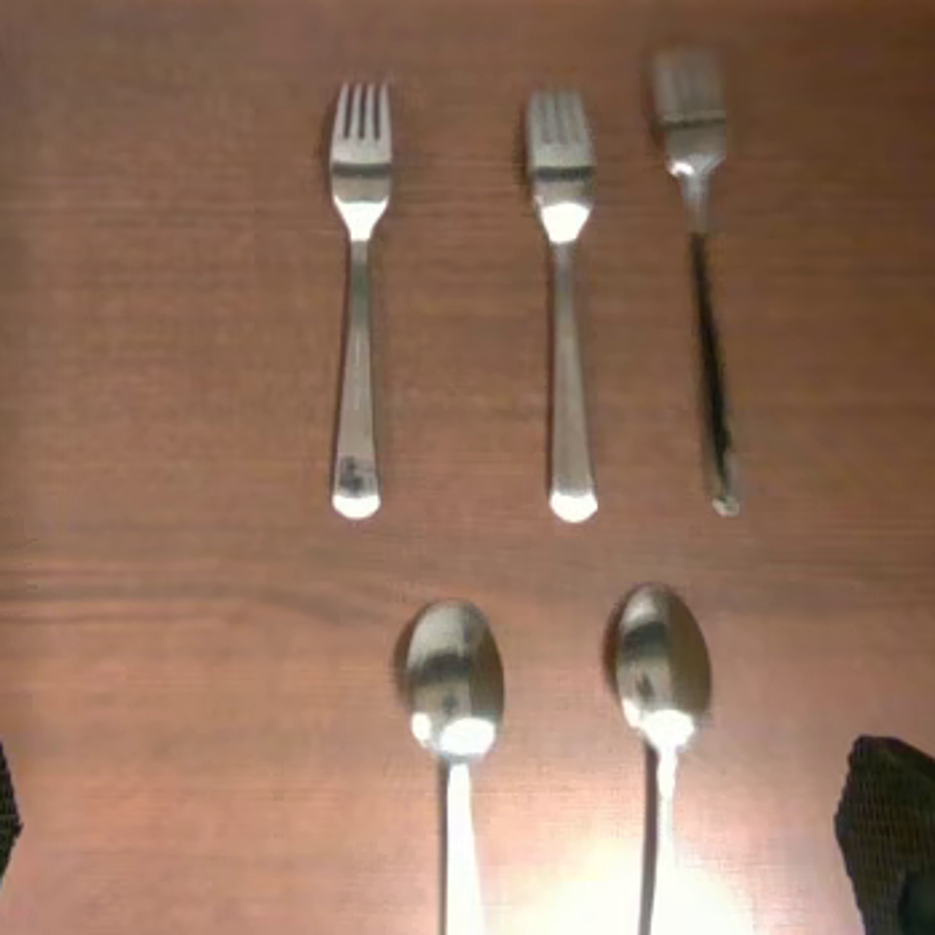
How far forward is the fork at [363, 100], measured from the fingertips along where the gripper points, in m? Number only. 0.350
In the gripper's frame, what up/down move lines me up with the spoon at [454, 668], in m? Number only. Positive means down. 0.166
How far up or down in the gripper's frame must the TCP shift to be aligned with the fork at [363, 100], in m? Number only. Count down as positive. -0.056
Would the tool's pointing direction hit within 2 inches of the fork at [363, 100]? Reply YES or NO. NO.
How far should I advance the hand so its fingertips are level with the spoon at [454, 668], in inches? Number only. 9.1
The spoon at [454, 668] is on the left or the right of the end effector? right
